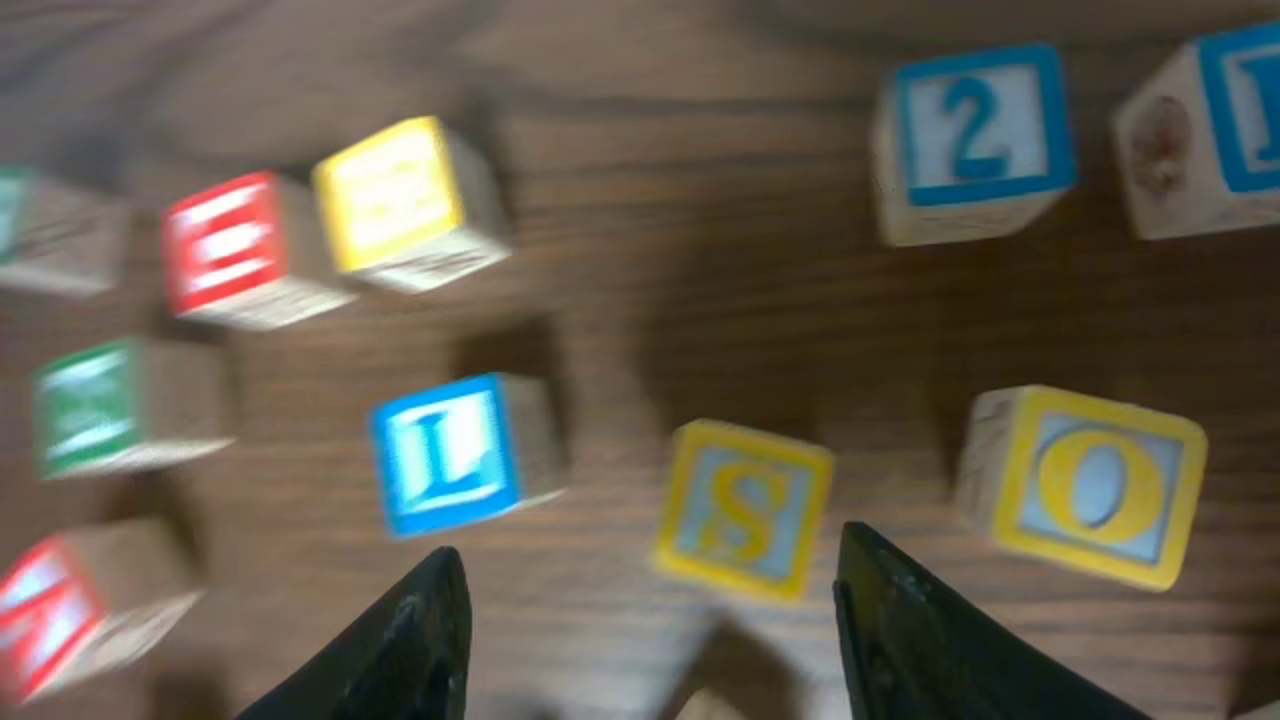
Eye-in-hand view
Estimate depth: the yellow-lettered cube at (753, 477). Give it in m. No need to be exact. around 0.13 m
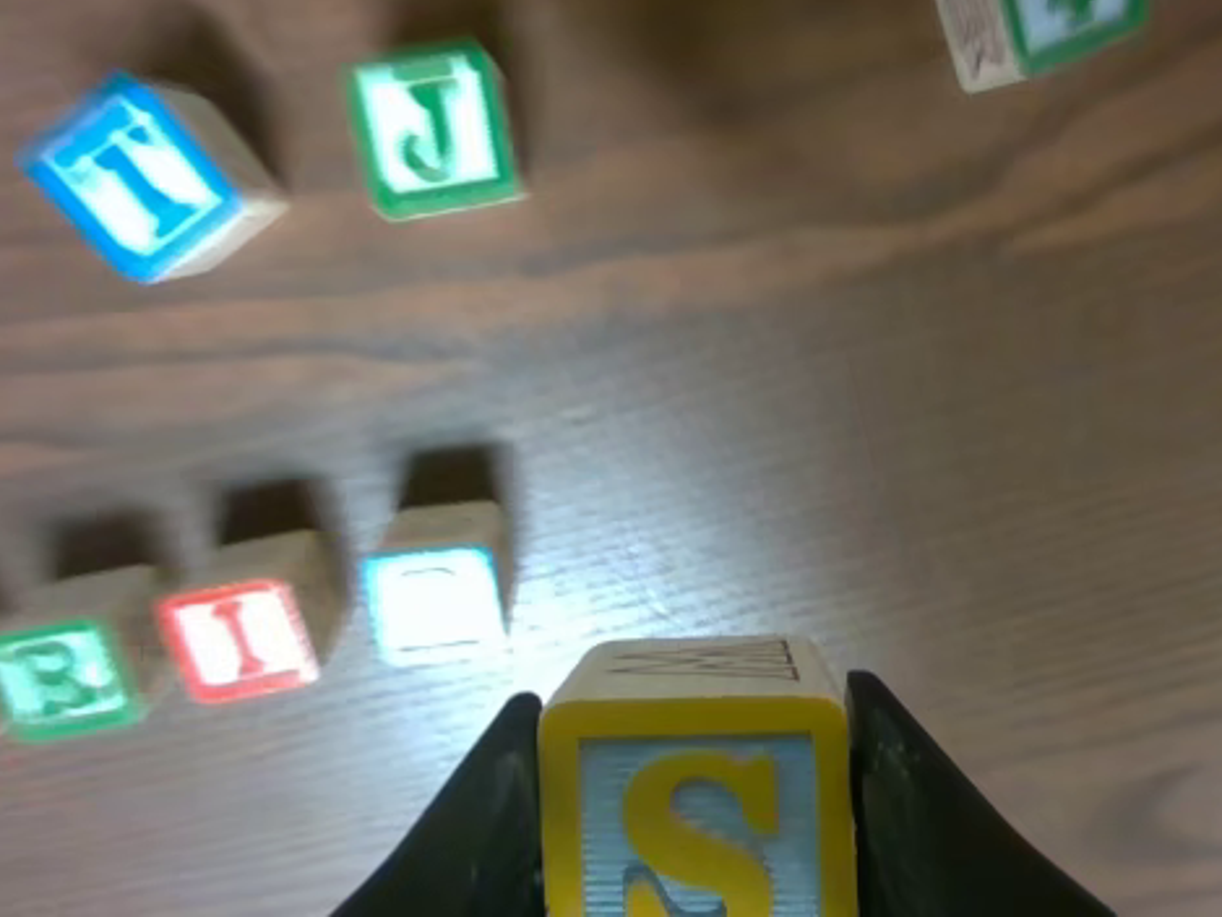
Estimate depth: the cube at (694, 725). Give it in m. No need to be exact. around 0.08 m
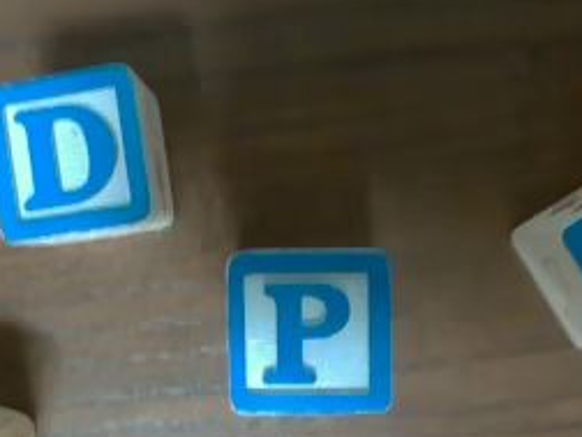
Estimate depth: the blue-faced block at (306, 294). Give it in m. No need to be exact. around 0.14 m
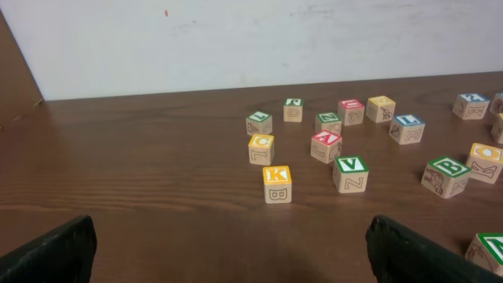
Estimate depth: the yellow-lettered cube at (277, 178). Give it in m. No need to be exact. around 0.32 m
